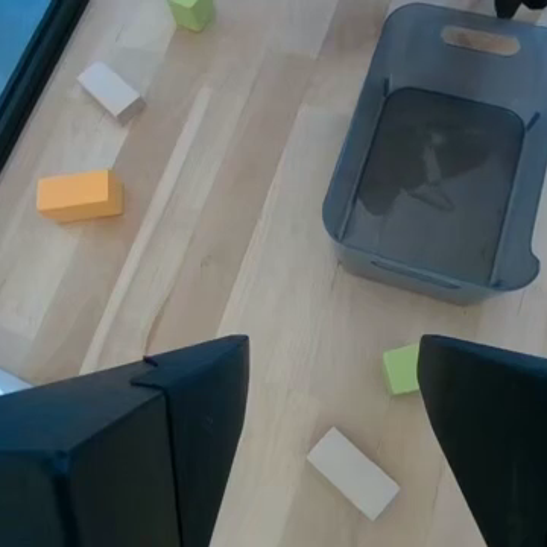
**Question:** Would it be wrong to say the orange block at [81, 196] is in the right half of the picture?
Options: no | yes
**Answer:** yes

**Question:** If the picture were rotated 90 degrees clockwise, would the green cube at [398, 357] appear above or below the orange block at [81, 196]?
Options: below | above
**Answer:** below

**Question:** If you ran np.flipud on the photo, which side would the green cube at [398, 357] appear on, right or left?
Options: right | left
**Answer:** right

